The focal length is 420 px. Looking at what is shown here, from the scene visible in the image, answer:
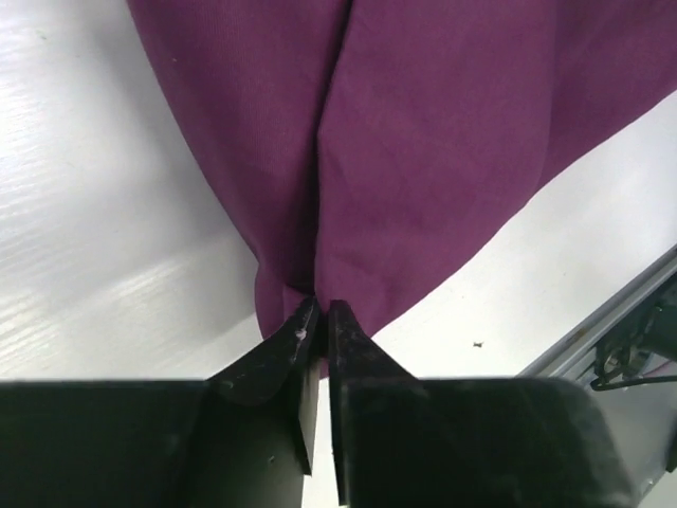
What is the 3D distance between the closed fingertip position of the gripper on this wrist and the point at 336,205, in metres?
0.043

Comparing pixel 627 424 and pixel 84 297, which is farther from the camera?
pixel 627 424

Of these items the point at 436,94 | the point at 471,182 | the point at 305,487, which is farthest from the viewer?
the point at 471,182

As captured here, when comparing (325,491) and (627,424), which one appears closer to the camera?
(325,491)

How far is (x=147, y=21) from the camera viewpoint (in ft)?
0.439

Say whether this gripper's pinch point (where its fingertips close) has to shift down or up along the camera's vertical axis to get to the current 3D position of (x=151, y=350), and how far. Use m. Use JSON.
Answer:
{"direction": "down", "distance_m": 0.025}

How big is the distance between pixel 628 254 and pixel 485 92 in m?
0.340

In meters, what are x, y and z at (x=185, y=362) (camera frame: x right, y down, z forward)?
(-0.074, 0.049, 0.196)

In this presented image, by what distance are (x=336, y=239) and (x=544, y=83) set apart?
0.487 ft

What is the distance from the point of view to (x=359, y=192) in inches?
6.84

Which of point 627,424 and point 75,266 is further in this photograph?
point 627,424

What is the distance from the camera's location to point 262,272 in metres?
0.179

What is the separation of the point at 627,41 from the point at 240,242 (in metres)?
0.308

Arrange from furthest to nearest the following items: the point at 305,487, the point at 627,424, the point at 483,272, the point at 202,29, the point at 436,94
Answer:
the point at 627,424 → the point at 483,272 → the point at 436,94 → the point at 202,29 → the point at 305,487

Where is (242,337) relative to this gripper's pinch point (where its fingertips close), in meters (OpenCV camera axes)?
(-0.044, 0.023, 0.061)

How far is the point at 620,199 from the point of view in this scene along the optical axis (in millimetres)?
382

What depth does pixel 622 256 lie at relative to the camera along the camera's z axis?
1.398 feet

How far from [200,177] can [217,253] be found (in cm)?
3.5

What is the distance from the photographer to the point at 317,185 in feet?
0.546

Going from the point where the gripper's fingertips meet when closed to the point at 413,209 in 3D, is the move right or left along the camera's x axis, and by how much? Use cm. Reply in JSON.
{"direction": "right", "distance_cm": 3.9}

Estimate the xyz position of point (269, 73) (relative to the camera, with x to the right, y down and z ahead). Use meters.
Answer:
(-0.026, -0.067, 0.148)

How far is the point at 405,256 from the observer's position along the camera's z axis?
197mm

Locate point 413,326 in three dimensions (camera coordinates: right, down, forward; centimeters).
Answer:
(4.8, 4.5, 28.0)

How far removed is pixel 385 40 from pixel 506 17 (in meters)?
0.068

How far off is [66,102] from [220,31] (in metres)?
0.060

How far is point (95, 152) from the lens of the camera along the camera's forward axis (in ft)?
0.497

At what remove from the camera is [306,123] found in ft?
0.521
